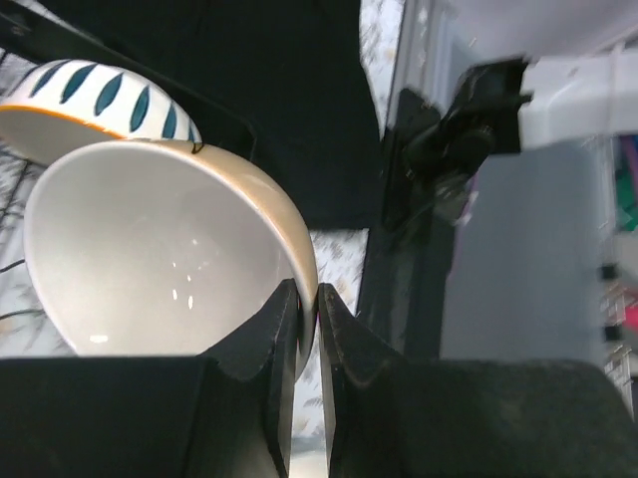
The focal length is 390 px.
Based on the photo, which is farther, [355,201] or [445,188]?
[445,188]

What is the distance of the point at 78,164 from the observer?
12.9 centimetres

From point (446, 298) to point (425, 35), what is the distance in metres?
0.368

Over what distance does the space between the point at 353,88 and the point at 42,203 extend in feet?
1.128

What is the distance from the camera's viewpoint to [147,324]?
17.4 centimetres

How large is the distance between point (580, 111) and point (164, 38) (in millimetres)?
350

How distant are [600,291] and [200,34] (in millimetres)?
722

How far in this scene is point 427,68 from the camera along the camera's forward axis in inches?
20.74

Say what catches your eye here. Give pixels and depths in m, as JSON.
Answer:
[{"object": "blue-striped bowl", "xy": [100, 95], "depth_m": 0.187}]

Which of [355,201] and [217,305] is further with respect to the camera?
[355,201]

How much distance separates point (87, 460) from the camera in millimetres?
29

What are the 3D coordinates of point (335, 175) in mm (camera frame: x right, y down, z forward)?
(24, -65, 383)

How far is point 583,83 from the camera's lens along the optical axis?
0.311m

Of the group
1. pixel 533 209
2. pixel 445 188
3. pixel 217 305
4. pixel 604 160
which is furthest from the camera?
pixel 604 160

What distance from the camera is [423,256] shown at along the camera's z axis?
1.469 ft

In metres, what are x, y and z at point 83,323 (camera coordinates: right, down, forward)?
(-0.095, 0.034, 0.162)

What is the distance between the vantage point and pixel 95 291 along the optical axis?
16.5cm

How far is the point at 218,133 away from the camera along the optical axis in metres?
0.287
